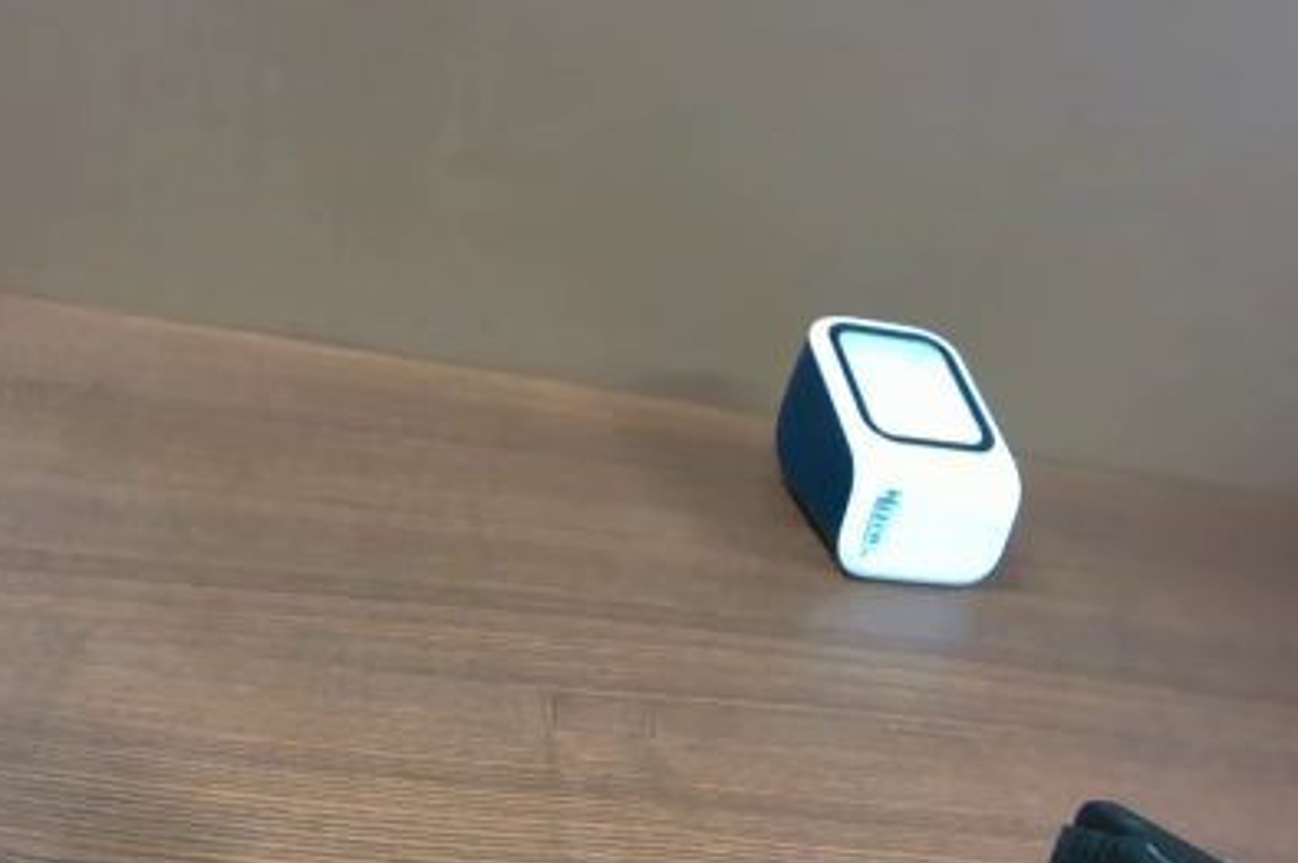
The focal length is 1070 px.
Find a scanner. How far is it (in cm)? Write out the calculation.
Pixel: (901, 452)
Edge pixels: (775, 451), (1009, 451)
Span in the image = 1009 - 775 = 234 px
Real span ~ 11.4 cm
Distance = focal length * real span / span in the image = 1070 * 11.4 / 234 = 52.1 cm
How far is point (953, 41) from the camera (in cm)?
54.4
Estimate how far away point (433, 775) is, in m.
0.34
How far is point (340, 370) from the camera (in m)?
0.58
